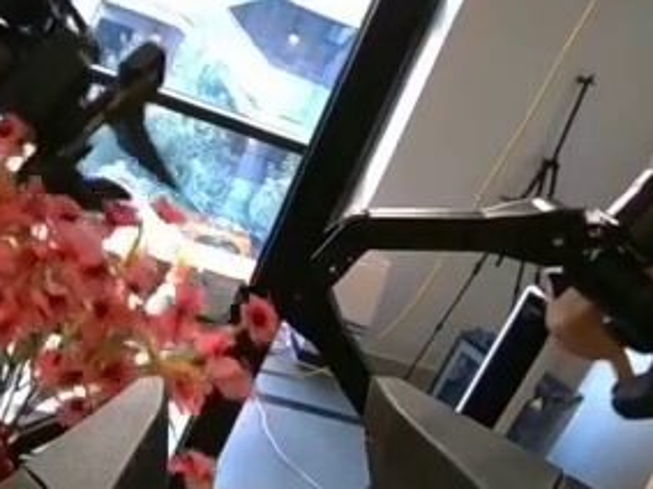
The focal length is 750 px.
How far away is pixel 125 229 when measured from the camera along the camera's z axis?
47.6cm

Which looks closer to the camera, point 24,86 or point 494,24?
point 24,86

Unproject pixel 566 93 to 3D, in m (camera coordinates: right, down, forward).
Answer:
(0.885, -0.568, 3.049)

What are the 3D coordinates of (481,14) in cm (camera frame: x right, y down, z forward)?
(55.0, -84.5, 293.7)

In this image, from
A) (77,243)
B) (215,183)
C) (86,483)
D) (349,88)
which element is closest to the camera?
(86,483)

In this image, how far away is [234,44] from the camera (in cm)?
304.9

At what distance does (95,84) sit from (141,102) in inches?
1.50

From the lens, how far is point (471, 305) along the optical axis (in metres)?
3.330

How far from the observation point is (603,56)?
3017 mm

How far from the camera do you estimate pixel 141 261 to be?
0.460 metres

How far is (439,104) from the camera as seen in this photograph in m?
3.023

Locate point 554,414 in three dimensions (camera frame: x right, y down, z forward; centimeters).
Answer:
(92.0, 70.4, 323.8)

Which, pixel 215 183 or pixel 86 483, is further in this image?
pixel 215 183

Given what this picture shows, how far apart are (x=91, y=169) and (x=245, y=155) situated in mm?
2713

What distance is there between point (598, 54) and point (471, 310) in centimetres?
110.8

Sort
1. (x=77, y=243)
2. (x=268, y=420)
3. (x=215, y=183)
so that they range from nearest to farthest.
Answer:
(x=77, y=243), (x=268, y=420), (x=215, y=183)

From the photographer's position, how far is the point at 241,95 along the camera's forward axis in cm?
312.0

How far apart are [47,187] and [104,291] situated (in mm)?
94

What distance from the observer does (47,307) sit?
0.440 m

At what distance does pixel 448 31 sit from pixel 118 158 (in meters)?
2.563

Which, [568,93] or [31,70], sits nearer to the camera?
[31,70]

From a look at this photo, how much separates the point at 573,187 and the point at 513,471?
10.653 feet

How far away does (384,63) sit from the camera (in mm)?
615
